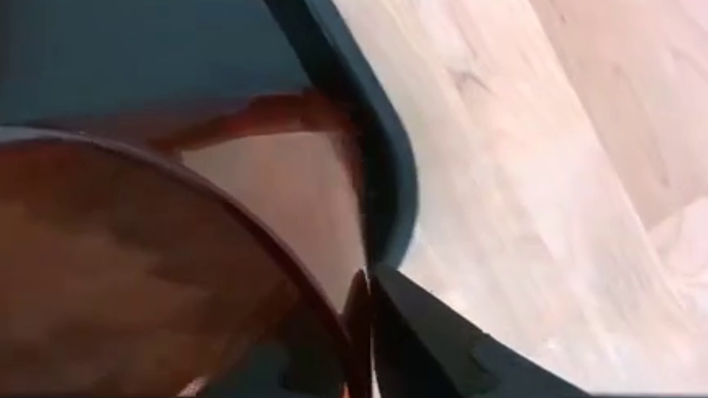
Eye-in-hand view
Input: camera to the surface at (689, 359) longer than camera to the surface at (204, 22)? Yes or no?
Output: Yes
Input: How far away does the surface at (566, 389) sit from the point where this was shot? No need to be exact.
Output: 6 cm
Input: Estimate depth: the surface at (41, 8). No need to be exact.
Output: 21 cm
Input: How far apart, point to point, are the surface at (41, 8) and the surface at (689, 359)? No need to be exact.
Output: 34 cm
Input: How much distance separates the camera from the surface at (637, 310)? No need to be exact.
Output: 27 cm
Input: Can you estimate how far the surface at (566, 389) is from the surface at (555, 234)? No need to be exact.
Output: 21 cm
